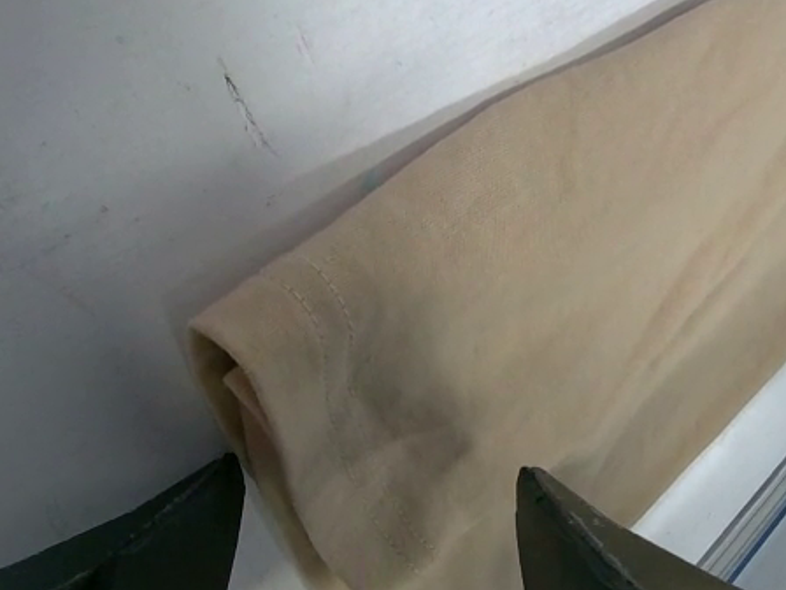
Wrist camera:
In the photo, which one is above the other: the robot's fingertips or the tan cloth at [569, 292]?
The tan cloth at [569, 292].
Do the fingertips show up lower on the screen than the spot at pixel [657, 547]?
No.
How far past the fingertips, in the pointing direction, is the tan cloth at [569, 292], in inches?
2.3 inches.
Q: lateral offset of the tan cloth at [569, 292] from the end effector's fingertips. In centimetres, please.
5.0 centimetres right.
